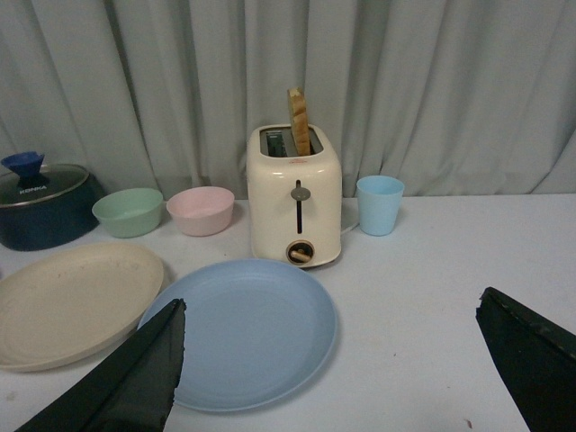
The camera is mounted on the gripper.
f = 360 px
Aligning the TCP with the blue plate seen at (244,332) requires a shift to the left.
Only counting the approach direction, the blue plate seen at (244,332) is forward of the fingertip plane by 0.224 m.
